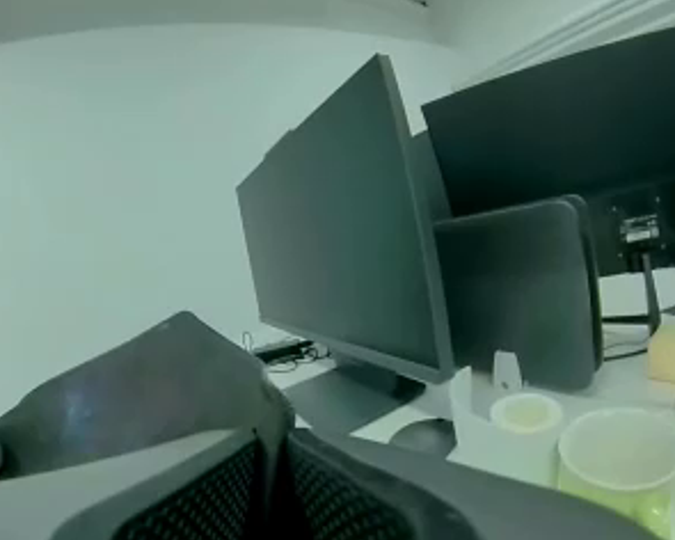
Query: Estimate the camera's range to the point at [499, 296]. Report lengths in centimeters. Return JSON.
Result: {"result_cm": 47.0}
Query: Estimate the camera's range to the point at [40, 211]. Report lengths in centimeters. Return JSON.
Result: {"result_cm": 125.4}
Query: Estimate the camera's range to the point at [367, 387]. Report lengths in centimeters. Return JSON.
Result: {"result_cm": 57.9}
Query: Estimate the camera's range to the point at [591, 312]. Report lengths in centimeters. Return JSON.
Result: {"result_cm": 37.5}
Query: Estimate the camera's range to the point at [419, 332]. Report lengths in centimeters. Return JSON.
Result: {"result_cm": 33.5}
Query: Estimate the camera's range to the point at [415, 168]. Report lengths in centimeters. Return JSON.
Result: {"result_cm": 31.0}
